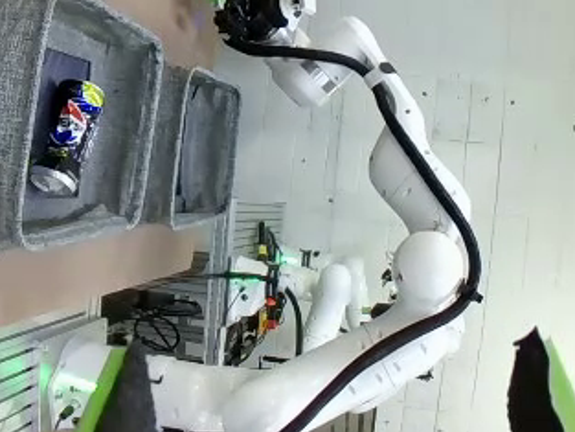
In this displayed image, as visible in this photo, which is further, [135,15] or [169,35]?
[169,35]

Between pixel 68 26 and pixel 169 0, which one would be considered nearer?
pixel 68 26

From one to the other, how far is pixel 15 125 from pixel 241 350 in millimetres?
1910

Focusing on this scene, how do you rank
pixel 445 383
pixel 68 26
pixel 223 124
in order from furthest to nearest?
pixel 445 383 > pixel 223 124 > pixel 68 26

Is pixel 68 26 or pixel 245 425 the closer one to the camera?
pixel 68 26

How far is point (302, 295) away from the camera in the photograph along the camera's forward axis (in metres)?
2.11

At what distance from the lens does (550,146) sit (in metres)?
3.42

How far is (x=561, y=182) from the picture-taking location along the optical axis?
341.3 cm

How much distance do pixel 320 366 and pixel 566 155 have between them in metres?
2.89

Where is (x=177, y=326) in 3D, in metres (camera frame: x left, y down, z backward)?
(0.415, 0.418, -2.474)

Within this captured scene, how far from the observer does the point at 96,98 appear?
66.7 cm

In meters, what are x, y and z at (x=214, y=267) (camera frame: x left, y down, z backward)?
(0.228, 0.161, -2.064)

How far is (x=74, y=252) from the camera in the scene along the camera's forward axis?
76.2cm

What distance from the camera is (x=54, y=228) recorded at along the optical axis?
590 mm

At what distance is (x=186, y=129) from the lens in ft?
3.57

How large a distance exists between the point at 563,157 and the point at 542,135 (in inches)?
6.49

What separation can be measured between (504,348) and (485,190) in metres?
0.87

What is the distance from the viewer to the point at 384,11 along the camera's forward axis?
3.59 m

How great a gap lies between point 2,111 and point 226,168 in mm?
659

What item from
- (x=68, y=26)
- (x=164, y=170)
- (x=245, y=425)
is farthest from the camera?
(x=245, y=425)

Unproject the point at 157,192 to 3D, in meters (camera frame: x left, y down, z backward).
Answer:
(0.168, -0.030, -0.849)

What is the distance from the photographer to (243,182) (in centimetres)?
368.8

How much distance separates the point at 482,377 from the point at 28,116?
335.8 cm
